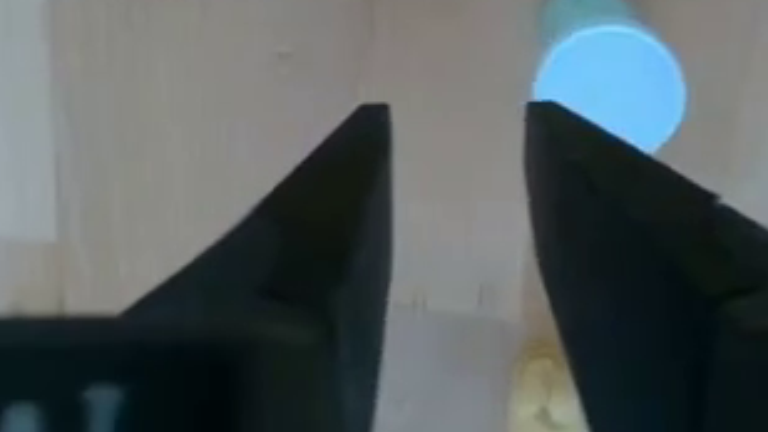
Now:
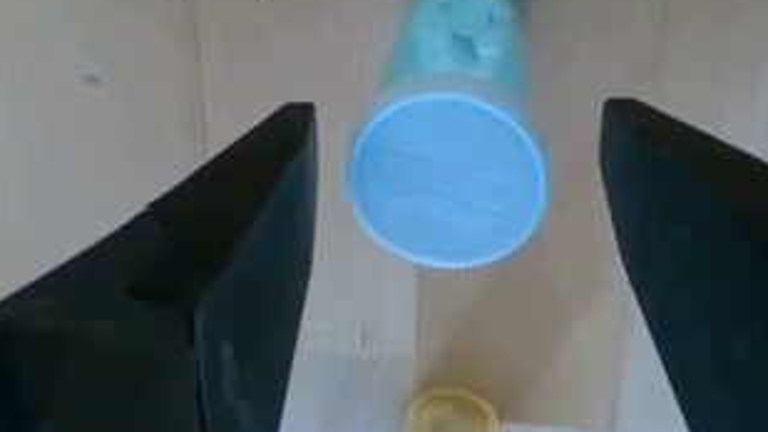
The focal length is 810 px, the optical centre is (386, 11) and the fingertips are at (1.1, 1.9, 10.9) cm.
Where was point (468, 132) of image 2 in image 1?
[628, 60]
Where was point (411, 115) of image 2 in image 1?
[582, 46]
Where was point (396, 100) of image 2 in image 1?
[564, 41]
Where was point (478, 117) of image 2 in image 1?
[641, 46]
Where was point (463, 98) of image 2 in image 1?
[626, 34]
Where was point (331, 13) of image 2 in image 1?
[480, 9]
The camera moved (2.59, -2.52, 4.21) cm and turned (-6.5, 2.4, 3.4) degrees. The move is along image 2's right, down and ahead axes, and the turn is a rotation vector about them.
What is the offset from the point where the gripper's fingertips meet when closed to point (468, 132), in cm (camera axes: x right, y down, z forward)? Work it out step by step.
Same point in image 1: (628, 60)
Lens distortion: small
With the camera's turn undone = (628, 60) rotated by (6.5, -2.4, -3.4) degrees = (591, -45)
Disparity in y = -45 - 132 = -177 px
Pixels from centre = -45 - 11 = -56 px
Depth = (focal length · move down - pixels from centre · move ahead) / disparity = (810 · (-2.52) - (-56) · 4.21) / (-177) = (-2041.2 - (-235.76)) / (-177) = -1805.44 / (-177) = 10.2 cm
Right of the camera = (x - centre x) · depth / focal length = (468 - 386) · 10.2 / 810 = 1.0 cm
Down from the camera = (y - centre y) · depth / focal length = (132 - 11) · 10.2 / 810 = 1.5 cm
From the fingertips = (right, down, depth) - fingertips = (1.0, 1.5, 10.2) - (1.1, 1.9, 10.9) = (-0.1, -0.4, -0.7) cm
Between the fingers? yes
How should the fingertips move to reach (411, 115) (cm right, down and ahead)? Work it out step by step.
Same point in image 1: (582, 46)
Lens distortion: small
With the camera's turn undone = (582, 46) rotated by (6.5, -2.4, -3.4) degrees = (546, -56)
Disparity in y = -56 - 115 = -171 px
Pixels from centre = -56 - 11 = -67 px
Depth = (focal length · move down - pixels from centre · move ahead) / disparity = (810 · (-2.52) - (-67) · 4.21) / (-171) = (-2041.2 - (-282.07)) / (-171) = -1759.13 / (-171) = 10.3 cm
Right of the camera = (x - centre x) · depth / focal length = (411 - 386) · 10.3 / 810 = 0.3 cm
Down from the camera = (y - centre y) · depth / focal length = (115 - 11) · 10.3 / 810 = 1.3 cm
From the fingertips = (right, down, depth) - fingertips = (0.3, 1.3, 10.3) - (1.1, 1.9, 10.9) = (-0.8, -0.6, -0.6) cm
Between the fingers? yes
